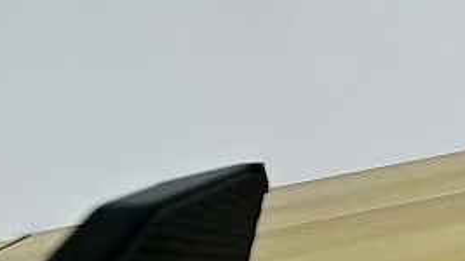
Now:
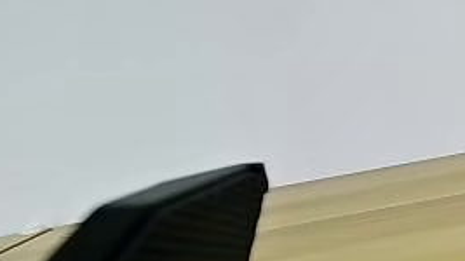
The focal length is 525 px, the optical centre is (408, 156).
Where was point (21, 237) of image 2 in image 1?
out of view
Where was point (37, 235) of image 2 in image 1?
[16, 242]
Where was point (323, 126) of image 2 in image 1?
[305, 128]
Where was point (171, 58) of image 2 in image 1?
[150, 61]
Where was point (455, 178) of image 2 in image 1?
[437, 179]
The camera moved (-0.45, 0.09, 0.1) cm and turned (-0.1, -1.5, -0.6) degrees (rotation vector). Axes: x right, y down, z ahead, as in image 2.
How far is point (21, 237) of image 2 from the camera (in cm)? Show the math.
Match in image 1: out of view, so can't triangulate
Depth ≈ 69.0 cm
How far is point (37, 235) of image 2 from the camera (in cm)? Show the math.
Match in image 1: (16, 242)
Lens distortion: small
Corrected for the turn = (16, 242) rotated by (0.1, 1.5, 0.6) degrees = (36, 235)
Shift in x = 36 − 37 = -1 px, too small to triangulate
Depth ≈ 69.6 cm
